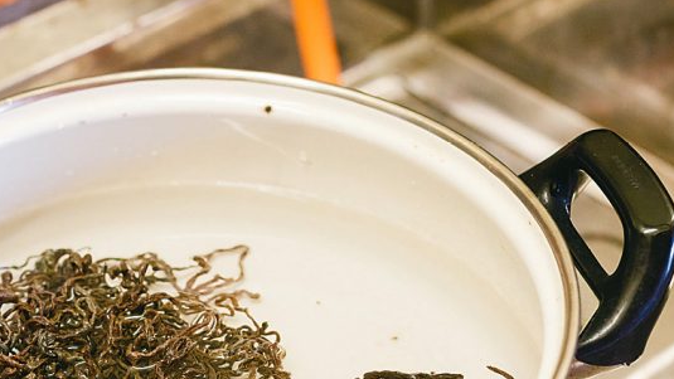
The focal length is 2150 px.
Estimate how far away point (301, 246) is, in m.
0.82
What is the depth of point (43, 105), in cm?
79.9
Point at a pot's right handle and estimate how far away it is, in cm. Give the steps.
Pixel: (641, 242)
Opposite edges: (595, 131), (634, 362)
Apparent size = √((634 - 595)² + (362 - 131)²) = 234 px
Actual size ≈ 7.5 cm
Distance from the camera = focal length × actual size / apparent size = 2150 × 7.5 / 234 = 68.9 cm
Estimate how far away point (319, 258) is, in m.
0.81
